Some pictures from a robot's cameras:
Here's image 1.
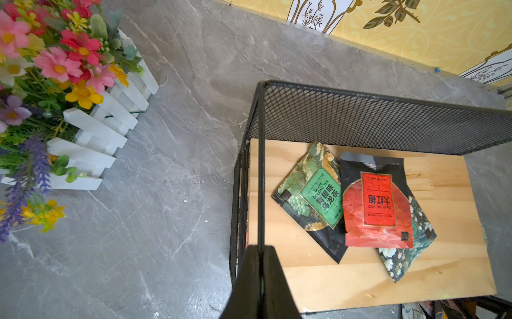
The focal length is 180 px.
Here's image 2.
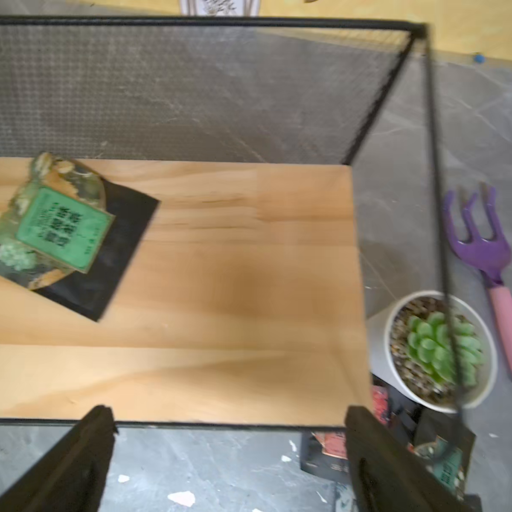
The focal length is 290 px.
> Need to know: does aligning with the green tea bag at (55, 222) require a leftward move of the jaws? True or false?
true
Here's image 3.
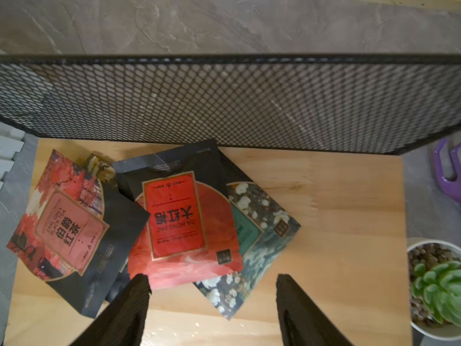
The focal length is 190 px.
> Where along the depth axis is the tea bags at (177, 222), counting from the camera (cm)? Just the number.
14
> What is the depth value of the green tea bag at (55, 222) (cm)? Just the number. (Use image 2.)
18
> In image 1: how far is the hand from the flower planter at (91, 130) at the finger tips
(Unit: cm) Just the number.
28
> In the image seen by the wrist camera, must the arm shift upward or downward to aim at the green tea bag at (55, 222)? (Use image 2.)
up
